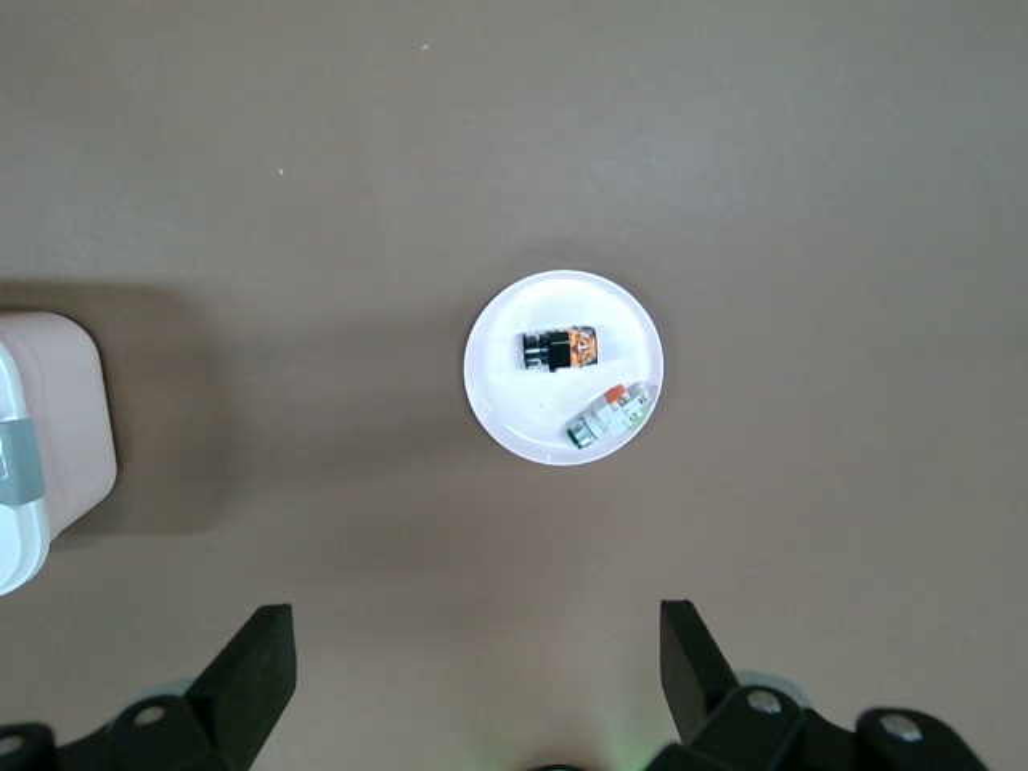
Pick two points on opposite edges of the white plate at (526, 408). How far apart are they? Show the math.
Real size ≈ 18.5 cm
Opposite edges: (465, 367), (662, 367)
Apparent size = 662 - 465 = 197 px
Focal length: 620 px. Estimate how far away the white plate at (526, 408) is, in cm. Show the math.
Depth = focal length × real size / apparent size = 620 × 18.5 / 197 = 58.2 cm
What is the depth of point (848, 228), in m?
0.56
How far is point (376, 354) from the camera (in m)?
0.59
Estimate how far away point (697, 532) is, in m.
0.63
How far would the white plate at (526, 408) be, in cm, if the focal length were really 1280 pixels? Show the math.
Depth = focal length × real size / apparent size = 1280 × 18.5 / 197 = 120.2 cm
